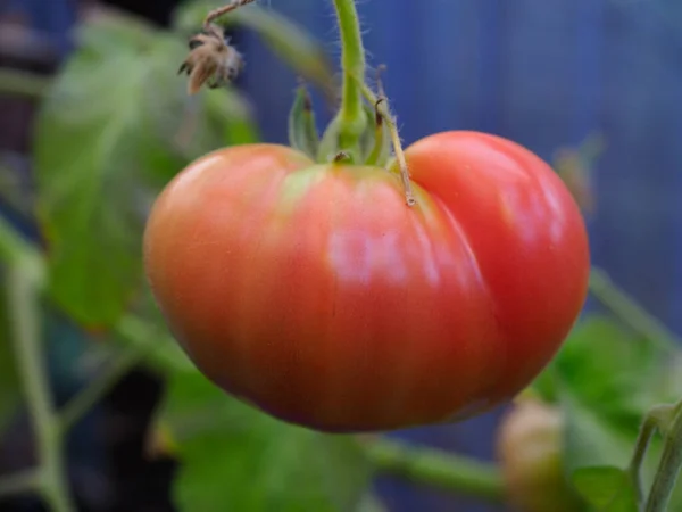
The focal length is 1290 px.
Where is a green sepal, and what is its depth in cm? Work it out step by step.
Location: (304, 124)
Opposite edges: (300, 87), (310, 157)
Size in the image = √((310 − 300)² + (157 − 87)²) = 71 px
Actual size ≈ 1.7 cm
Distance from the camera = focal length × actual size / size in the image = 1290 × 1.7 / 71 = 30.9 cm
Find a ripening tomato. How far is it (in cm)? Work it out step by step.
Location: (369, 279)
Opposite edges: (151, 279), (584, 279)
Size in the image = 584 − 151 = 433 px
Actual size ≈ 9.5 cm
Distance from the camera = focal length × actual size / size in the image = 1290 × 9.5 / 433 = 28.3 cm
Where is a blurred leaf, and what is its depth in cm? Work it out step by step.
Location: (117, 157)
Opposite edges: (74, 316), (151, 30)
Size in the image = √((151 − 74)² + (316 − 30)²) = 296 px
Actual size ≈ 10.6 cm
Distance from the camera = focal length × actual size / size in the image = 1290 × 10.6 / 296 = 46.2 cm
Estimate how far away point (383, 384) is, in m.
0.280
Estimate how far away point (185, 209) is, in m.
0.288
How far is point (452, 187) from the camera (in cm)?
29.0
